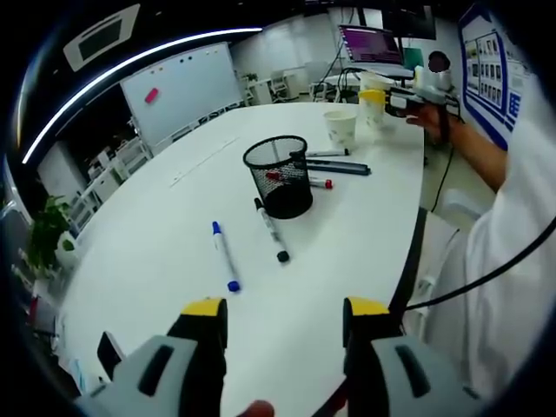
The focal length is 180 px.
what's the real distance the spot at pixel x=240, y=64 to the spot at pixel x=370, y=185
622.8 cm.

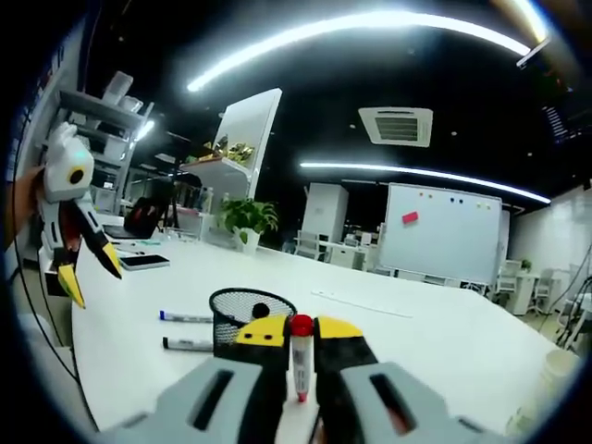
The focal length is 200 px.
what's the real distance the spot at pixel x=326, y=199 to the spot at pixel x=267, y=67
459.9 cm.

